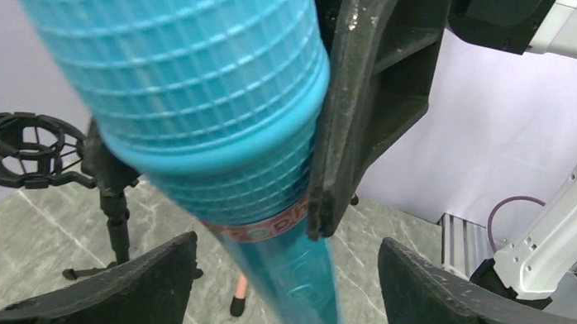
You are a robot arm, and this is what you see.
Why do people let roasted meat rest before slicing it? Resting helps the meat keep more of its juices when it is cut.
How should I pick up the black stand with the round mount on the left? Grip its upright pole gently.
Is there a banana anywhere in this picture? No, there is no banana in view.
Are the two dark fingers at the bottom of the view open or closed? Open, with a gap between them.
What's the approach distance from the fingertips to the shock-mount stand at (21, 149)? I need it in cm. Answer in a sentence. Looking down the gripper's axis, the fingertips are behind the shock-mount stand at (21, 149) by 15.2 cm.
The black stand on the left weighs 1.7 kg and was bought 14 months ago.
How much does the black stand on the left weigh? The black stand weighs 1.7 kg.
